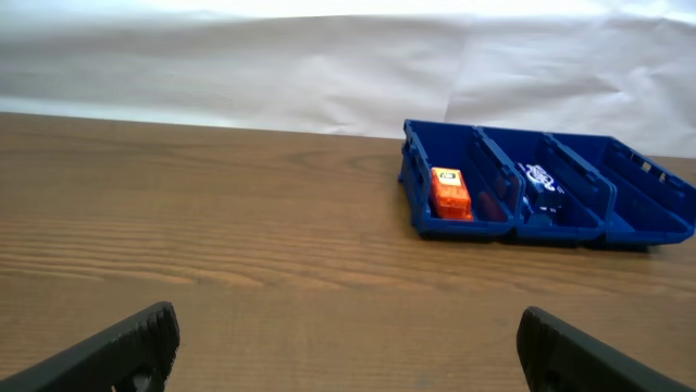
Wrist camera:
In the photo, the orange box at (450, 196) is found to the right of the gripper.
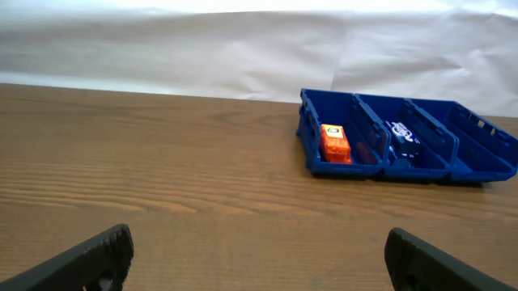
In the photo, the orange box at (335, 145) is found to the right of the gripper.
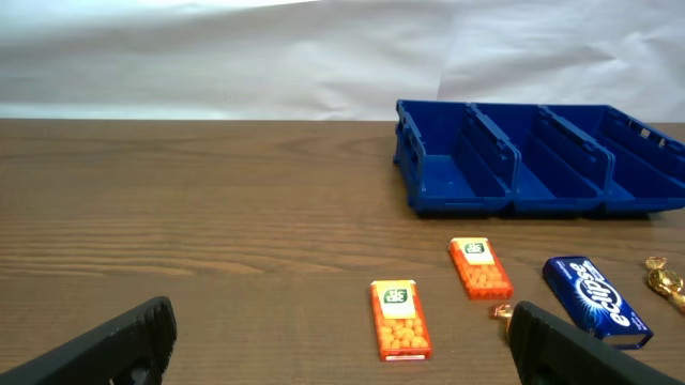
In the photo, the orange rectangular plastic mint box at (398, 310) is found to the right of the gripper.
